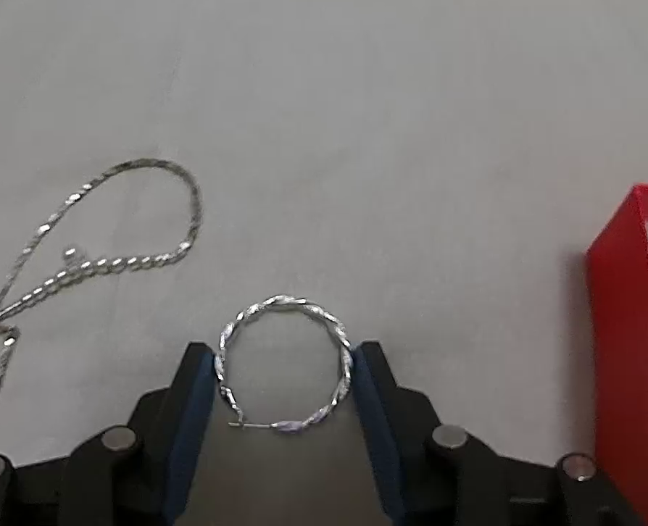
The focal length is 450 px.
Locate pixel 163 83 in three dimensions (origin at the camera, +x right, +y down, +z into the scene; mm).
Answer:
(-74, -84, 186)

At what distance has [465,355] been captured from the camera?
0.121 metres

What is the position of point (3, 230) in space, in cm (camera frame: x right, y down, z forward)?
(-13.9, -1.3, 15.8)

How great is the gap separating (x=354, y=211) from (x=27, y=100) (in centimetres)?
20.0

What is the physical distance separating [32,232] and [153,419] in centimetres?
11.8

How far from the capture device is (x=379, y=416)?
0.094 metres

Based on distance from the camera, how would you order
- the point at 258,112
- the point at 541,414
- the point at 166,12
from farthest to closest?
1. the point at 166,12
2. the point at 258,112
3. the point at 541,414

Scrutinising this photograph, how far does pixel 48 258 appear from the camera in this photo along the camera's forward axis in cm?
14.8

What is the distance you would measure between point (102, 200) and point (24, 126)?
0.090 m

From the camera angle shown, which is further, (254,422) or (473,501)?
(254,422)

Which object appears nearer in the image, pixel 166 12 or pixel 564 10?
pixel 564 10

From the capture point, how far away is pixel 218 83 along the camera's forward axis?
18.1 centimetres

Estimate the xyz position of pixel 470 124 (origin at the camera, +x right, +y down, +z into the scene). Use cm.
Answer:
(5.7, -5.2, 15.7)

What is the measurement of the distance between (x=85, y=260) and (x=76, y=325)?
0.084 ft

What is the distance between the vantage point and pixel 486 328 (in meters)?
0.123

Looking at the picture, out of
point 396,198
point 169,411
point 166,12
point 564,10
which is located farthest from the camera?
point 166,12

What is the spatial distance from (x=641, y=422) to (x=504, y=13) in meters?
0.197

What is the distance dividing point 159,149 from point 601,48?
0.218 m

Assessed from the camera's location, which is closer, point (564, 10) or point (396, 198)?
point (396, 198)

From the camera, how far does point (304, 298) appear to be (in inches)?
5.23

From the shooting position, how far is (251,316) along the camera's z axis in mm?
132

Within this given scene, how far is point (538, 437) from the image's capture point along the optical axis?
107mm

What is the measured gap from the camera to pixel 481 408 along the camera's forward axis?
4.46 inches
